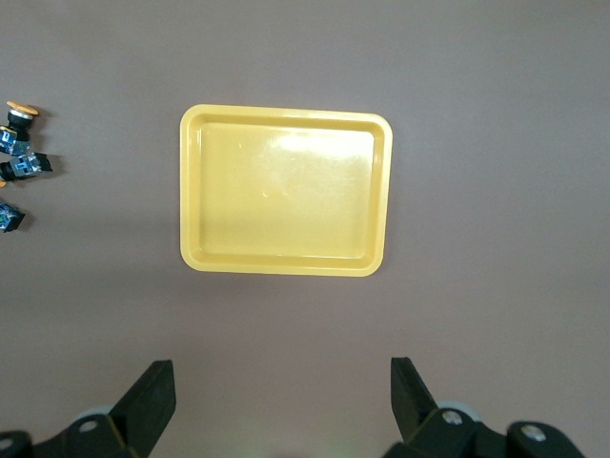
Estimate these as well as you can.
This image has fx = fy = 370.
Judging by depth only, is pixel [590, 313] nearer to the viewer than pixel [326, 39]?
no
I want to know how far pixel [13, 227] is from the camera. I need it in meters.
approximately 0.596 metres
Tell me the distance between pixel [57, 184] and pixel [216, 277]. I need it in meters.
approximately 0.301 metres
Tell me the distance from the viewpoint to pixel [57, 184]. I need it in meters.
approximately 0.602 metres
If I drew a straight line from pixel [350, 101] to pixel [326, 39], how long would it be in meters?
approximately 0.102 metres
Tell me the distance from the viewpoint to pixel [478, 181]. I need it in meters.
approximately 0.626 metres
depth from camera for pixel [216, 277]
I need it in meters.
approximately 0.637 metres
